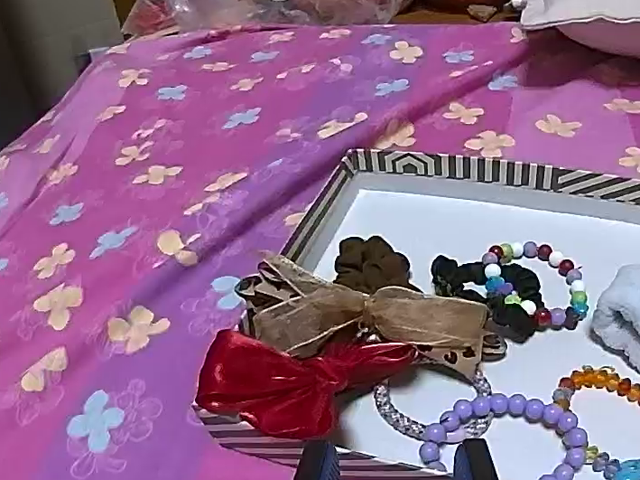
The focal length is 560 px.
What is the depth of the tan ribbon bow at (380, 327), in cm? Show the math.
Physical size ≈ 12.4 cm
Edge pixels: (240, 294), (481, 352)
Size in the image = √((481 − 240)² + (352 − 294)²) = 248 px
Depth = focal length × physical size / size in the image = 560 × 12.4 / 248 = 28.0 cm
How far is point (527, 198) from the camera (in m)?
0.371
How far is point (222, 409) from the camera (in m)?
0.237
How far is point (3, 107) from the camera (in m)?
1.043
